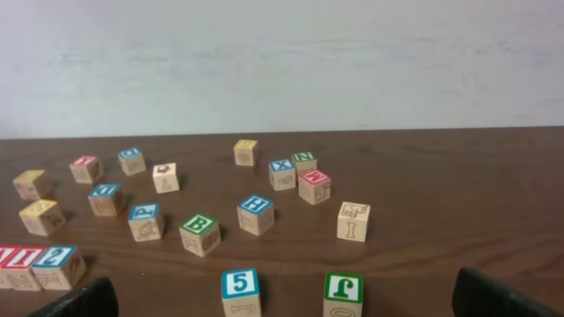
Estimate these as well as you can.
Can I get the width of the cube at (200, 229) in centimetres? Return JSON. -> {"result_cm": 4.4}
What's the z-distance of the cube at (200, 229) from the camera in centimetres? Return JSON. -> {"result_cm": 34.1}
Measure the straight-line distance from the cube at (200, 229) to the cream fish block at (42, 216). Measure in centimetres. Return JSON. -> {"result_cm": 19.6}
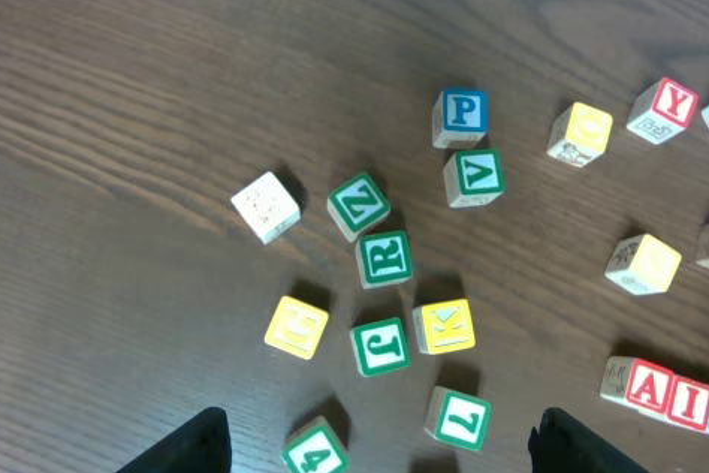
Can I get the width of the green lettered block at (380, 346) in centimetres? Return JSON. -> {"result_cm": 3.2}
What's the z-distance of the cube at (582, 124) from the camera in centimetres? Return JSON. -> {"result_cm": 32.9}
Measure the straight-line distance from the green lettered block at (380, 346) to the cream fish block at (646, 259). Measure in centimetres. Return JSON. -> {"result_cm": 18.7}
